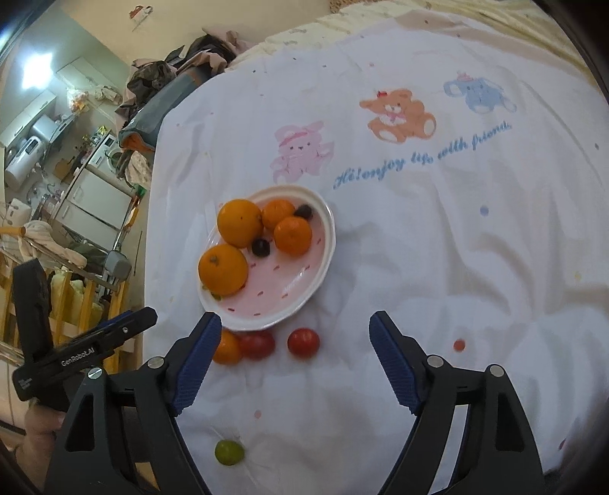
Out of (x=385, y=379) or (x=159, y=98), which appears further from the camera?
(x=159, y=98)

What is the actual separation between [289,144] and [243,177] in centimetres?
9.6

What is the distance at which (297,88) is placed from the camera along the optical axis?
0.434 meters

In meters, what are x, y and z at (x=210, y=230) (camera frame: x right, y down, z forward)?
(-0.135, -0.036, 0.356)

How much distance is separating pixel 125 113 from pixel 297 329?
1.010 meters

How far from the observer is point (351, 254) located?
0.774 ft

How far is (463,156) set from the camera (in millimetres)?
206

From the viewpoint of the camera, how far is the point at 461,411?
0.117m

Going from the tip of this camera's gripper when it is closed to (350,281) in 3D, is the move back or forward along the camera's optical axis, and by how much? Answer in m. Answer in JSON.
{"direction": "forward", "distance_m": 0.095}

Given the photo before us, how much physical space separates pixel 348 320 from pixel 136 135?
60.1 centimetres

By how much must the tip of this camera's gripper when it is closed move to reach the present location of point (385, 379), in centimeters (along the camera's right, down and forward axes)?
(7.5, 6.9, 3.7)

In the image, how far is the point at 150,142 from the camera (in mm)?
460

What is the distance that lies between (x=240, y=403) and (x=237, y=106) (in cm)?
62.1

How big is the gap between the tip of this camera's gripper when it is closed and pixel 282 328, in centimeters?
12.1

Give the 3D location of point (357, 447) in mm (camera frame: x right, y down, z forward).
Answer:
(51, 161, 139)

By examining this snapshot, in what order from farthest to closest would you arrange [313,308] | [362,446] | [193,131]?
[193,131] > [313,308] > [362,446]

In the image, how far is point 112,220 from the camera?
1.958 metres

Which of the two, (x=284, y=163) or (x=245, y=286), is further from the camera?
(x=284, y=163)

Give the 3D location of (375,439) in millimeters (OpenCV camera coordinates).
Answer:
(65, 150, 137)

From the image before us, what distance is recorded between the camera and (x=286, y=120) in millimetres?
401

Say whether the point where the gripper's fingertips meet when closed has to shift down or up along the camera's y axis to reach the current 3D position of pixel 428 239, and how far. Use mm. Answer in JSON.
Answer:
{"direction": "up", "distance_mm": 50}

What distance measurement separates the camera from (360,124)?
11.99 inches

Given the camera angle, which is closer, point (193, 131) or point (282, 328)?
point (282, 328)

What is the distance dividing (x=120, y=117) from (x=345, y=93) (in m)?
0.834

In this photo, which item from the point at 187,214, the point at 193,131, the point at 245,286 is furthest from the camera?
the point at 193,131

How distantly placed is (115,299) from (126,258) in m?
0.602

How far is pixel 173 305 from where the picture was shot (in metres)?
0.311
